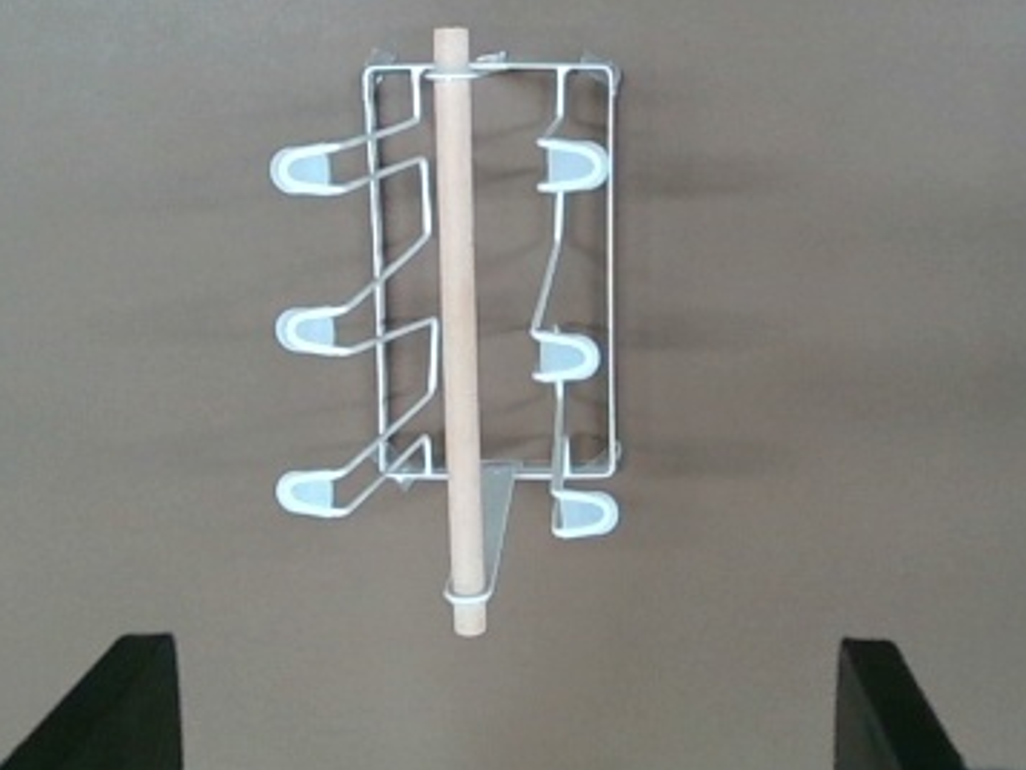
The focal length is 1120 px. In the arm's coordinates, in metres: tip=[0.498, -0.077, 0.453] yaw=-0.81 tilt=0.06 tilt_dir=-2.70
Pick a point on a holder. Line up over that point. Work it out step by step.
Holder: at (455, 303)
Where the gripper would land: (568, 329)
Gap right in the picture ≈ -0.043 m
Gap up in the picture ≈ 0.015 m
Picture right, in the arm's axes = (cos(yaw), sin(yaw)) = (cos(-0.81), sin(-0.81)) = (0.689, -0.724)
Picture up, in the arm's axes = (-sin(yaw), cos(yaw)) = (0.724, 0.689)
Move = gap right · picture right + gap up · picture up = -0.043 · (0.689, -0.724) + 0.015 · (0.724, 0.689) = (-0.019, 0.041) m
New position = tip + move = (0.498, -0.077) + (-0.019, 0.041) = (0.479, -0.036) m
Length of the move = √((-0.019)² + 0.041²) = 0.045 m
Lined up already (within 0.02 m)? 0.045 ≥ 0.02, so no
